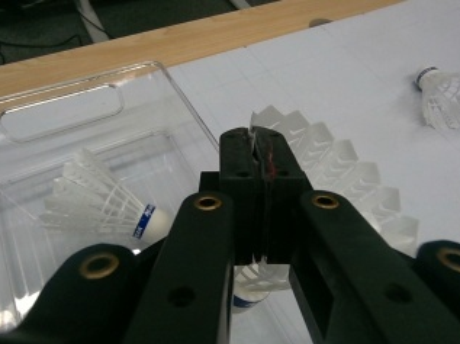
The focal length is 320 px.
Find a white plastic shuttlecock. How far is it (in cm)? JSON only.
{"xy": [454, 90], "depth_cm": 33.8}
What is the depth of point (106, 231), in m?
0.22
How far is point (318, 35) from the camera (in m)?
0.41
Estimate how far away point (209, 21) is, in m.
0.44
